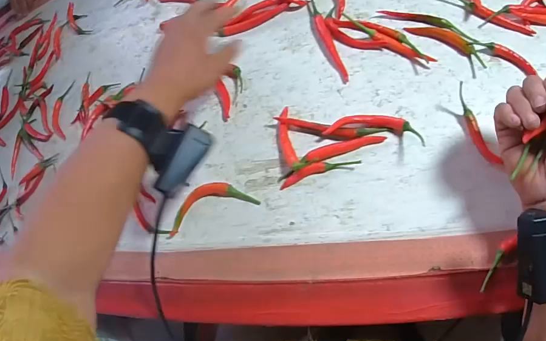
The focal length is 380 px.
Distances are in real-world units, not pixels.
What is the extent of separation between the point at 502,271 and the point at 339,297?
159 mm

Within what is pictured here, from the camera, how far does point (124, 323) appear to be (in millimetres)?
576

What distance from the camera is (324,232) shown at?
14.43 inches

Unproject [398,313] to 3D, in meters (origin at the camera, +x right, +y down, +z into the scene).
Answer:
(0.116, 0.130, 0.312)

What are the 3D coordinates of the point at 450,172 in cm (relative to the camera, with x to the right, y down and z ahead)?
(17.8, 0.0, 34.6)

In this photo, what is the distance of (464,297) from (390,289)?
7.1 centimetres

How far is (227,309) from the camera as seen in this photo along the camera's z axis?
356 millimetres

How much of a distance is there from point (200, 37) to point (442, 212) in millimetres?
301

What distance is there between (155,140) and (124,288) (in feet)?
0.637

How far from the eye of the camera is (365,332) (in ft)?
1.287

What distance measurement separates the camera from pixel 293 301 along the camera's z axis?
341mm

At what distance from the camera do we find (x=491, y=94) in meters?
0.351

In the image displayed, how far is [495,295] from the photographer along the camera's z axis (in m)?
0.288

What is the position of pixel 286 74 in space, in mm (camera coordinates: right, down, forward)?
(15, -110, 422)

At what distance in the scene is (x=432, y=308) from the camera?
0.303 m

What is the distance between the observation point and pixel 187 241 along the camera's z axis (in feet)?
1.319
